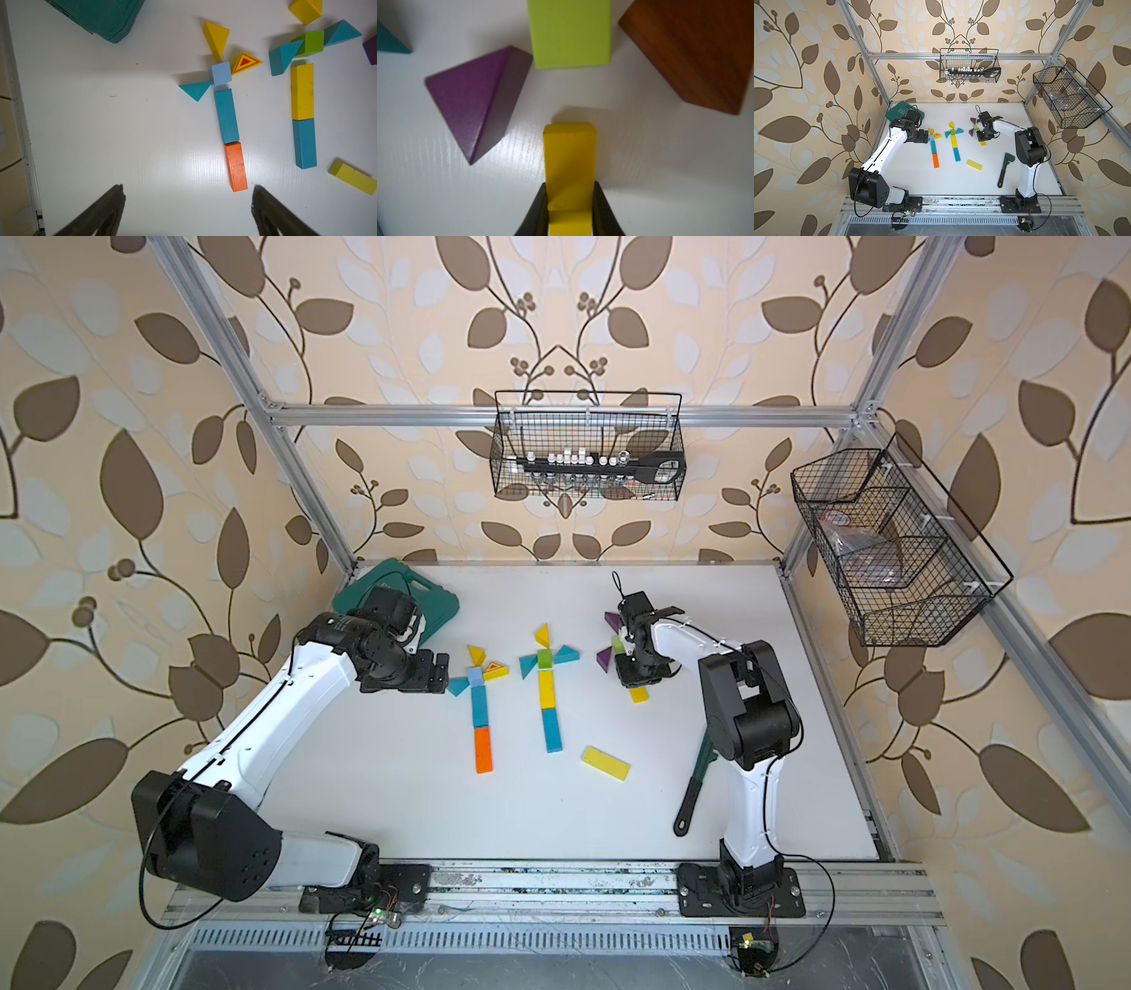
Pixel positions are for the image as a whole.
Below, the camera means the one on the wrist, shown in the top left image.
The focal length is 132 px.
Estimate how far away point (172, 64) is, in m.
0.237
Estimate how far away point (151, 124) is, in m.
0.251
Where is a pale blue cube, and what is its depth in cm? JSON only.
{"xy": [221, 73], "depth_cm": 21.2}
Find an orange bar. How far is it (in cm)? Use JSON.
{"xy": [236, 166], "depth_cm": 24.8}
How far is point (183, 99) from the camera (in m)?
0.246
